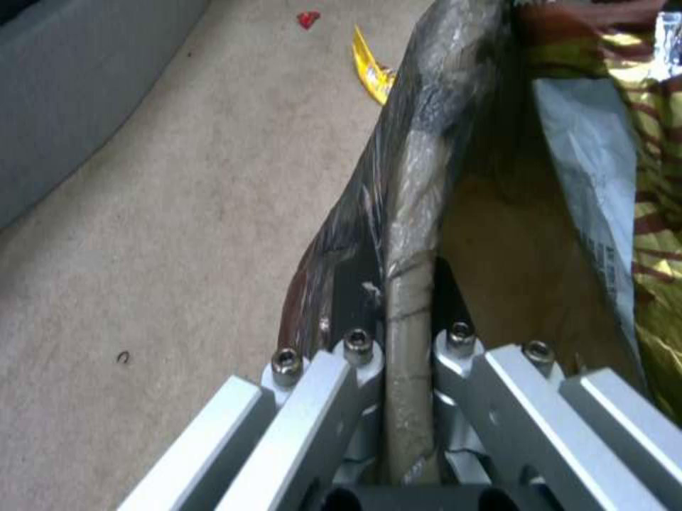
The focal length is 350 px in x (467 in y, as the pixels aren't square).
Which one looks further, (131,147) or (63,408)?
(131,147)

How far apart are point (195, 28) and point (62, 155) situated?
46.1 cm

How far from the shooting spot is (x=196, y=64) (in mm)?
818

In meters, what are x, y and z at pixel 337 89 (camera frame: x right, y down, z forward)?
(-0.009, -0.278, 0.763)

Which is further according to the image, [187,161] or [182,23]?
[182,23]

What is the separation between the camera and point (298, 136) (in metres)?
0.679

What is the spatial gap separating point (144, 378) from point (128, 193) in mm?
284

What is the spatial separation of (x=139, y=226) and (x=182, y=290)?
5.43 inches

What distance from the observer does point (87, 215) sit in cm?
56.6

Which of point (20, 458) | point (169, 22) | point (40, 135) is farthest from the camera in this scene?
point (169, 22)

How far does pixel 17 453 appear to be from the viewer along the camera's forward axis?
0.391 meters

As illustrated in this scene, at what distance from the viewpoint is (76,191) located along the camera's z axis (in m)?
0.594

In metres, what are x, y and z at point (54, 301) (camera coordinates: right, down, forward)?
(-0.402, 0.046, 0.480)

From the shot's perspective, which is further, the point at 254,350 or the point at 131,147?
the point at 131,147

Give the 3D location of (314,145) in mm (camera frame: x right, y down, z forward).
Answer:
(-52, -162, 667)

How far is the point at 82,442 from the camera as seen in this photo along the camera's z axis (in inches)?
15.56

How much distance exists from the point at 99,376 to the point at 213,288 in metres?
0.157

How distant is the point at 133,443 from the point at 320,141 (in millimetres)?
472

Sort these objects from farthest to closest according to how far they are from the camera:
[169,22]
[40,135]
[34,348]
1. [169,22]
2. [40,135]
3. [34,348]

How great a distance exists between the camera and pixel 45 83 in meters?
0.537

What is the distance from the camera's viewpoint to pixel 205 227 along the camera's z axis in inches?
21.88

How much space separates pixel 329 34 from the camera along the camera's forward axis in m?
0.888

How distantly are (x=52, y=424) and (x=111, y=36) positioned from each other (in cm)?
51.4
